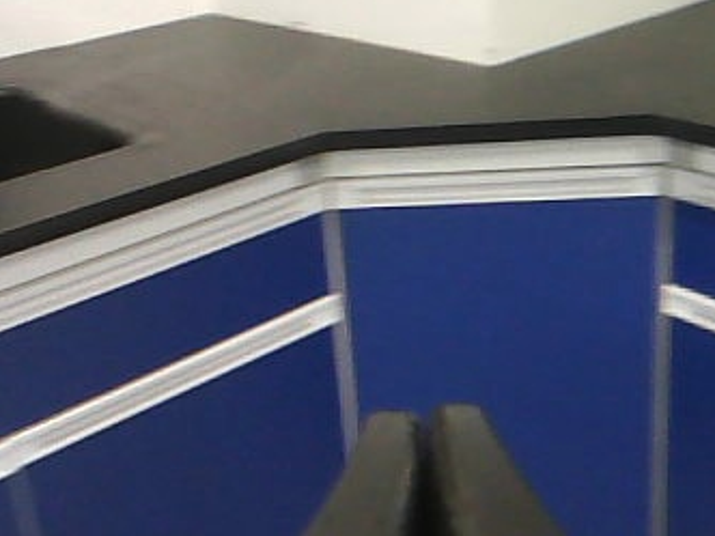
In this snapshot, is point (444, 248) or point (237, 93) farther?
point (237, 93)

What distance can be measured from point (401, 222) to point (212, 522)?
0.41 metres

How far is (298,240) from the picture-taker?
1.21 meters

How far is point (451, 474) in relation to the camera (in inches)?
3.95

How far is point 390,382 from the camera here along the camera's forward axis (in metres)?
1.31

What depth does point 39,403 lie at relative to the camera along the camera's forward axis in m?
1.07

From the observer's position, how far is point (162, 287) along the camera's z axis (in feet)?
3.67

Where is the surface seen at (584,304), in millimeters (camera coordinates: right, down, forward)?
(264, 43, 1225)

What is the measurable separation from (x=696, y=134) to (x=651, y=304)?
0.757ft

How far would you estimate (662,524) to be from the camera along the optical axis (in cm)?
134.0

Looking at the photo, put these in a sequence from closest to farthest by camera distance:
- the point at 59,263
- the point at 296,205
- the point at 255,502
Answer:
the point at 59,263 → the point at 296,205 → the point at 255,502

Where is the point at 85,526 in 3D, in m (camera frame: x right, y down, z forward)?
(-0.284, 0.270, 1.150)

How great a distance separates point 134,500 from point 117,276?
260 millimetres

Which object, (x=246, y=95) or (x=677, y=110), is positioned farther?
(x=246, y=95)

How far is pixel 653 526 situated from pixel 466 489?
4.382 ft

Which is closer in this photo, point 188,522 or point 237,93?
point 188,522

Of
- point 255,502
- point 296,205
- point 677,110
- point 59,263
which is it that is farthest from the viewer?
point 255,502

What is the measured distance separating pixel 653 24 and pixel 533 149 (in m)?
0.43

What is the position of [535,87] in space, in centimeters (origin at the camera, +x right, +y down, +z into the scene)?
(20.9, -21.4, 123.4)

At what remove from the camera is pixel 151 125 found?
1.25m

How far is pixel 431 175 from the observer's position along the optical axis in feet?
3.89

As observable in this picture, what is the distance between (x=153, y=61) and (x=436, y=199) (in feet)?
1.83

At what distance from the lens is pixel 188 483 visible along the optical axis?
47.78 inches
